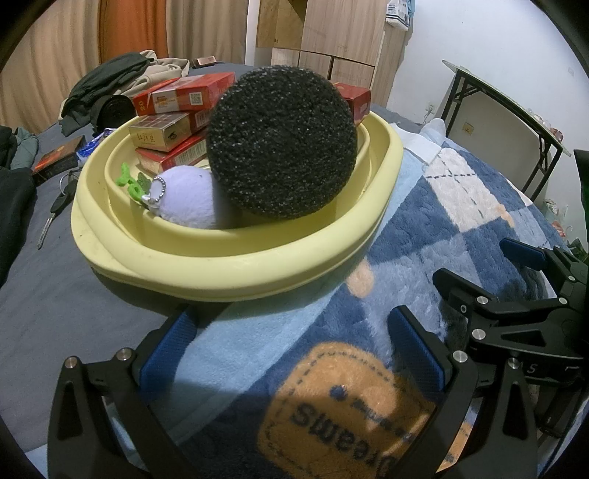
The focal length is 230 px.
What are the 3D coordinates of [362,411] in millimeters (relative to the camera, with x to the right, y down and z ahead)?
(30, 72, 74)

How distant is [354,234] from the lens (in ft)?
0.308

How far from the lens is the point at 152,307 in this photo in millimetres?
96

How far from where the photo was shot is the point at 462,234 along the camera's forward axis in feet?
0.455

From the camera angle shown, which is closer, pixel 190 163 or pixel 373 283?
pixel 373 283

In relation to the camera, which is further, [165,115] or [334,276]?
[165,115]

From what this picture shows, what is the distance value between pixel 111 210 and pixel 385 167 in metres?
0.190

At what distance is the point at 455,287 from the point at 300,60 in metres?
1.991

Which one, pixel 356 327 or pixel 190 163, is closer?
pixel 356 327

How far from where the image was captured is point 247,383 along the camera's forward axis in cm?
7.7

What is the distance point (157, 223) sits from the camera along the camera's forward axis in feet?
0.320

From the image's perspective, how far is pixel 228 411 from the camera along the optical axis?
6.8 cm

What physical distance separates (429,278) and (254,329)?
0.345ft

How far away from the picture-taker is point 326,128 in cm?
8.3

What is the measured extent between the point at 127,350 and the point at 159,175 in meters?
0.089

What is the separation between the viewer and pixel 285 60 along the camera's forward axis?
147.8 centimetres

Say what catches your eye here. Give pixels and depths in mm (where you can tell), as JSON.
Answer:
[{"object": "round black sponge", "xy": [282, 147], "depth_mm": 81}, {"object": "yellow oval basin", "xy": [236, 265], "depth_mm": 78}, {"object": "dark box", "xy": [59, 158]}, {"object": "green clip", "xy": [127, 179], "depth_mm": 90}, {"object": "chain", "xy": [188, 199]}]

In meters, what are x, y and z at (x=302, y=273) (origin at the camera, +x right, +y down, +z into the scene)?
(0.004, 0.012, 0.085)
